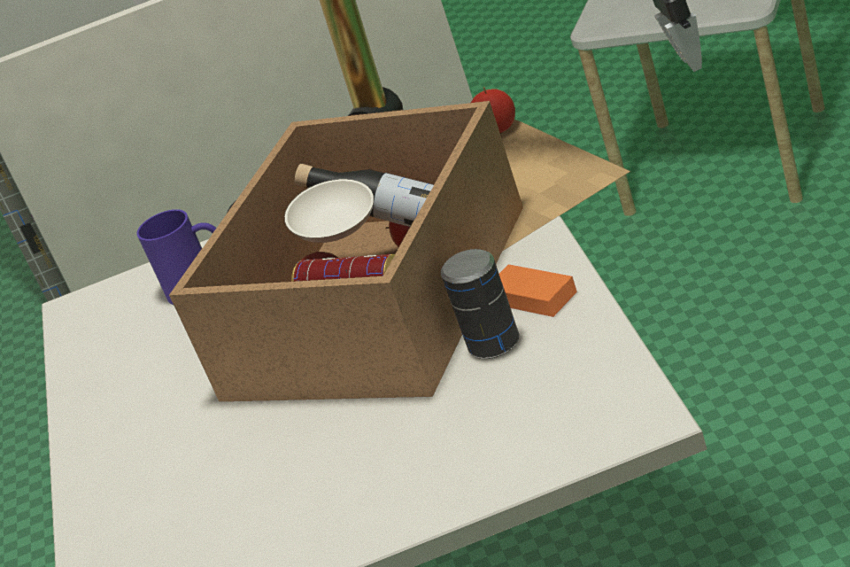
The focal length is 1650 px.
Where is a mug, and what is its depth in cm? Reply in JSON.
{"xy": [171, 245], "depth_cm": 227.4}
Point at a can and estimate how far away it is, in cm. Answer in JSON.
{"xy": [480, 303], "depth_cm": 195.3}
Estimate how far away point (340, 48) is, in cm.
226.6
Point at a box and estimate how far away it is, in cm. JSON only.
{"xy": [537, 290], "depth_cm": 204.5}
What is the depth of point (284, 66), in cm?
270.2
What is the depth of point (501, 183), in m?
2.201
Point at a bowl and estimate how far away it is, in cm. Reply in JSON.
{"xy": [329, 211], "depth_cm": 215.4}
